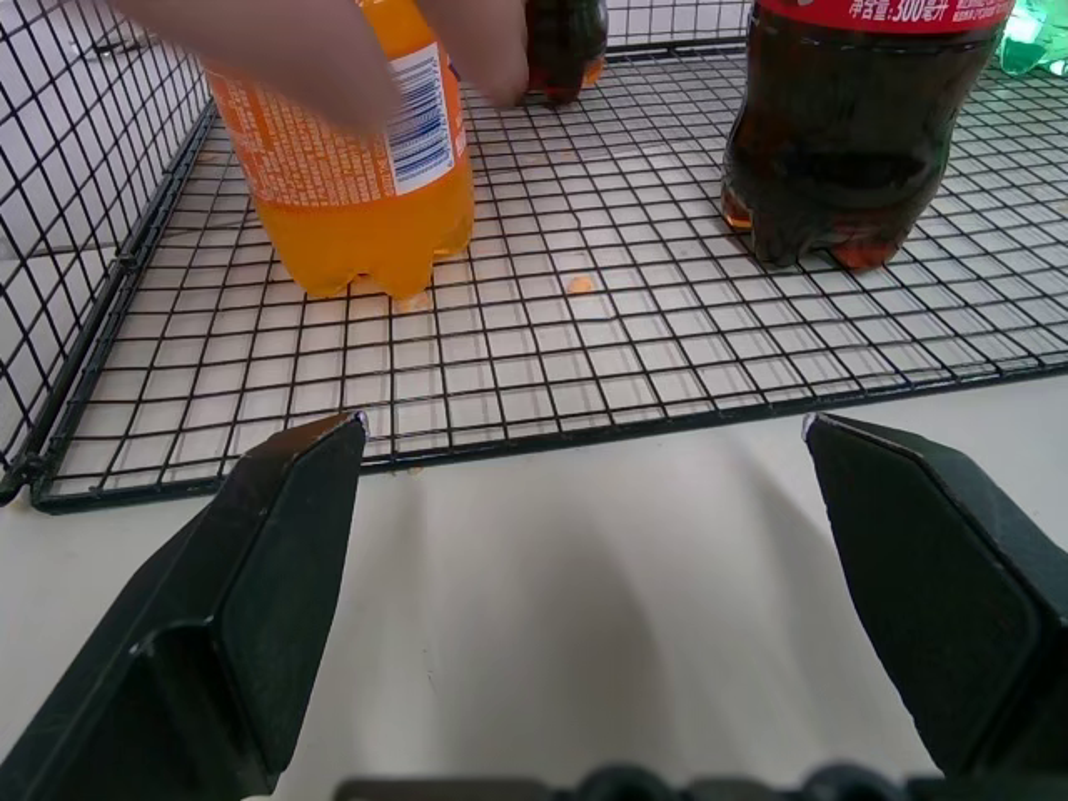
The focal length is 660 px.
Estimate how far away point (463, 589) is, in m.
0.129
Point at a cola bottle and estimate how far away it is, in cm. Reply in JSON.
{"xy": [870, 127], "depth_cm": 17.0}
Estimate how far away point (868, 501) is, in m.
0.087
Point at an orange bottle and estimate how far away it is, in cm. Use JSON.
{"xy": [351, 167], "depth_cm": 16.6}
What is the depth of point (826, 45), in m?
0.161
